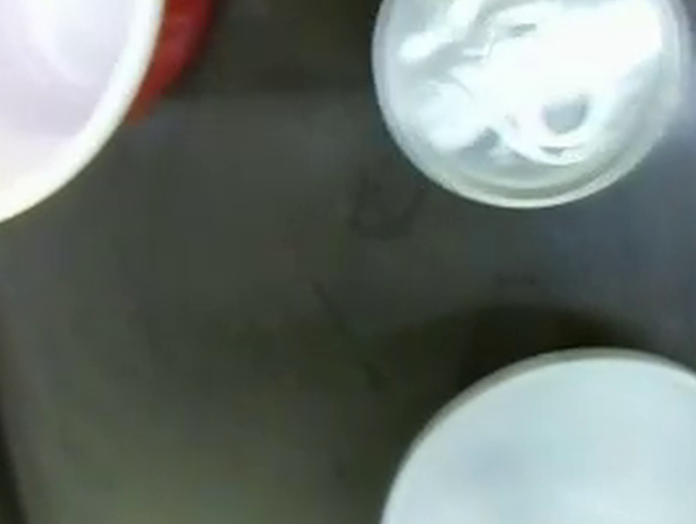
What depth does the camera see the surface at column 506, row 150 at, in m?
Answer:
0.156
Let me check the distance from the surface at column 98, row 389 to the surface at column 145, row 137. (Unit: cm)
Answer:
8.3
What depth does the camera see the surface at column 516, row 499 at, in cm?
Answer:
28.0
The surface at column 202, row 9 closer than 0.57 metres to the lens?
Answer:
yes
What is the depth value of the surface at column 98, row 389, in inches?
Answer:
11.8
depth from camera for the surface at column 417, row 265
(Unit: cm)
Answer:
28.3
